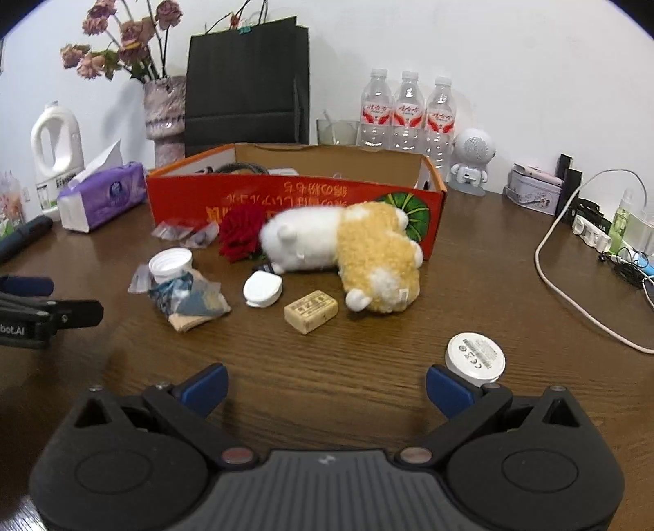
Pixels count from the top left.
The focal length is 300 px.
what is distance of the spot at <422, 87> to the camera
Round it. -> About 49 centimetres
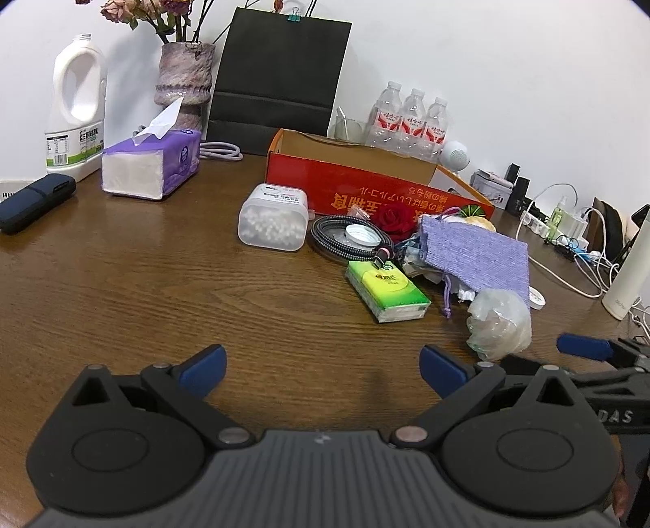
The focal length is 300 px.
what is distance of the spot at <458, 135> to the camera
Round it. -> About 71 centimetres
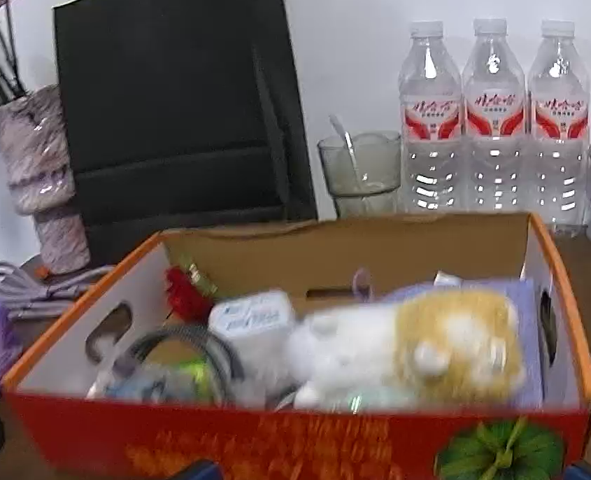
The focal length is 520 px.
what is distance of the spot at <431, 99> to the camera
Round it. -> About 48 centimetres
